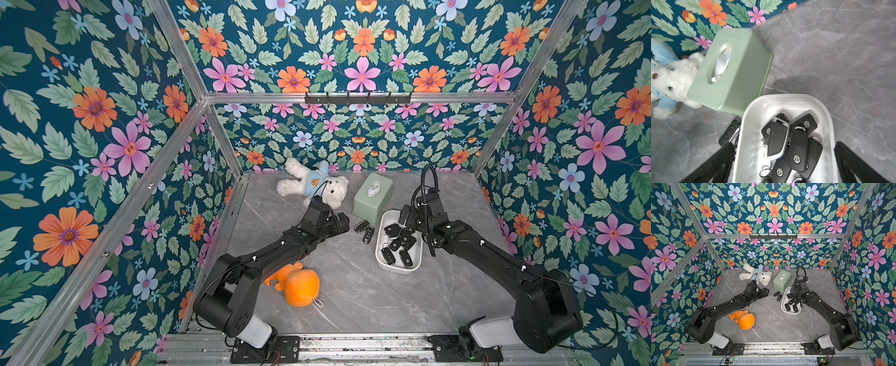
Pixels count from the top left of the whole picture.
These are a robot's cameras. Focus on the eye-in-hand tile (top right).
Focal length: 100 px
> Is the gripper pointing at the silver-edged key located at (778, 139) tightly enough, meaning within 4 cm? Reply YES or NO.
NO
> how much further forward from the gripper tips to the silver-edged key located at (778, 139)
8.0 cm
